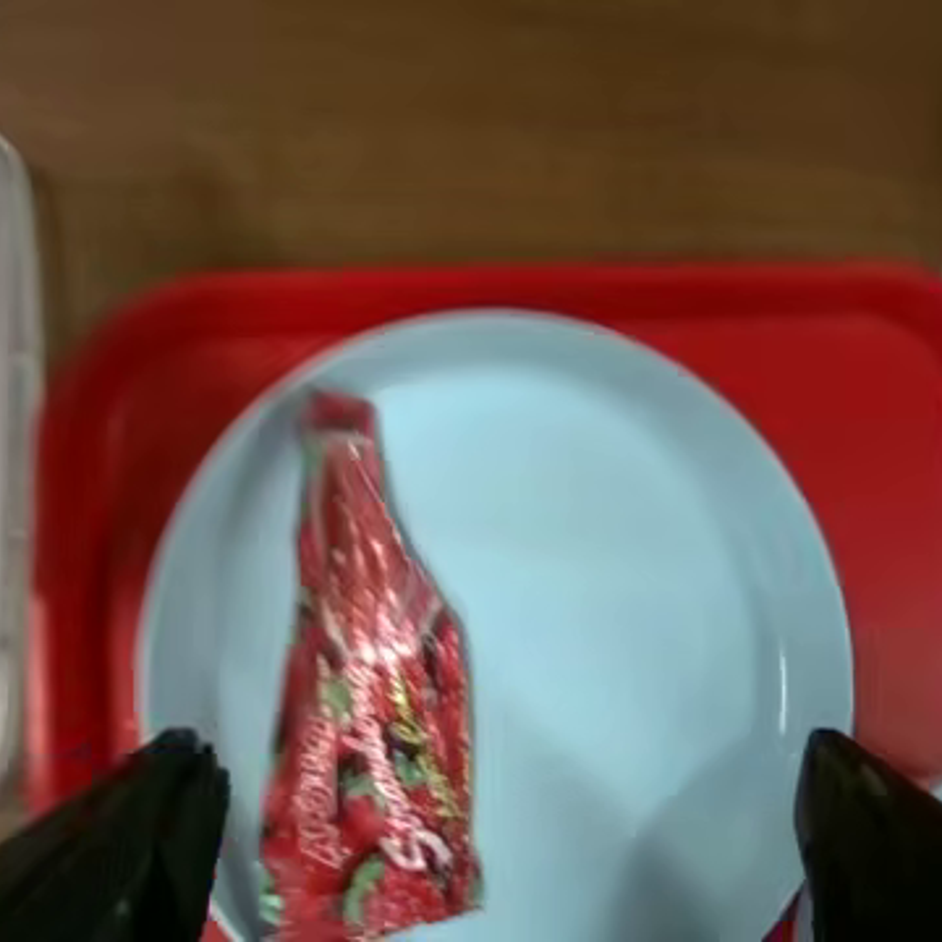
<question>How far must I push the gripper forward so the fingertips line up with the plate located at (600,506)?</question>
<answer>0.148 m</answer>
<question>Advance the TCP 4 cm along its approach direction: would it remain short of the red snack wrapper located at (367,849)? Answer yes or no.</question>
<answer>Yes</answer>
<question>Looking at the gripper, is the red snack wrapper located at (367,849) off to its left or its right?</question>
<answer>Left</answer>
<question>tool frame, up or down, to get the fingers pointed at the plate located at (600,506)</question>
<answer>Down</answer>
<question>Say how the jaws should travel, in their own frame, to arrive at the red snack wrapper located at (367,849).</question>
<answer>0.035 m left, then 0.104 m down, then 0.077 m forward</answer>
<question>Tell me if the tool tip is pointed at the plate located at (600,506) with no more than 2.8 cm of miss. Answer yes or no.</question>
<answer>No</answer>
